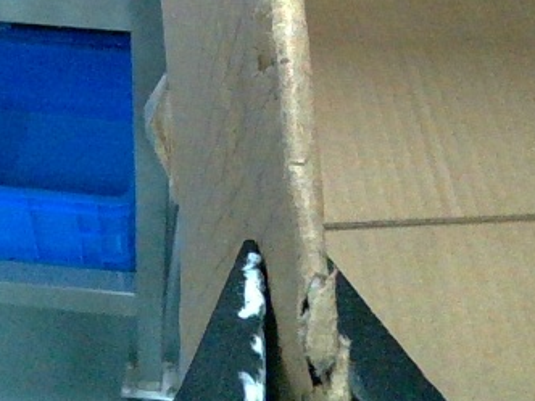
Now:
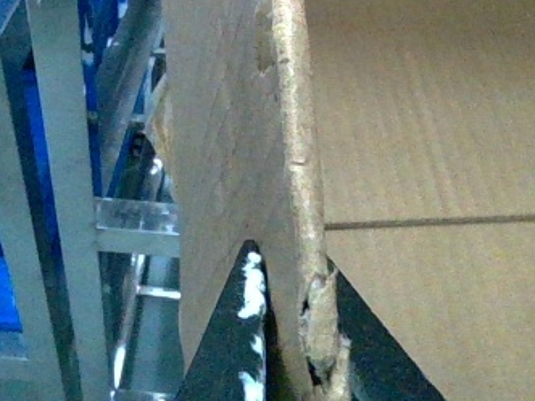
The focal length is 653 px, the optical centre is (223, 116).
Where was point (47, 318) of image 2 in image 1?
[160, 252]
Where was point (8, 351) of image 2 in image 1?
[112, 289]
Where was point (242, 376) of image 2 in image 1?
on the gripper
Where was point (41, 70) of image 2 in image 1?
hidden
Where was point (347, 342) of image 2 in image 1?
on the gripper
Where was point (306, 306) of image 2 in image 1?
on the gripper
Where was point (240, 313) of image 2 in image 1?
on the gripper
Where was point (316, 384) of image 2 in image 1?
on the gripper
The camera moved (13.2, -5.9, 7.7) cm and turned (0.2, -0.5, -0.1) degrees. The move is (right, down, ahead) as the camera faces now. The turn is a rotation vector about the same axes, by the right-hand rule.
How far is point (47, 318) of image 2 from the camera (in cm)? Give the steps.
Match in image 1: (160, 252)
Lens distortion: small
Without the rotation = (160, 252) rotated by (-0.2, 0.5, 0.1) degrees = (165, 254)
Parallax in x = 165 - 47 = 118 px
Pixels from centre = 165 - 223 = -58 px
Depth = (focal length * move right - pixels from centre * move ahead) / parallax = (653 * 13.2 - (-58) * 7.7) / 118 = (8619.6 - (-446.6)) / 118 = 9066.2 / 118 = 76.8 cm
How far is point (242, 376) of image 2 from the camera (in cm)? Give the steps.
Match in image 1: it moves with the camera, so can't triangulate
Estimated depth ~ 6.9 cm
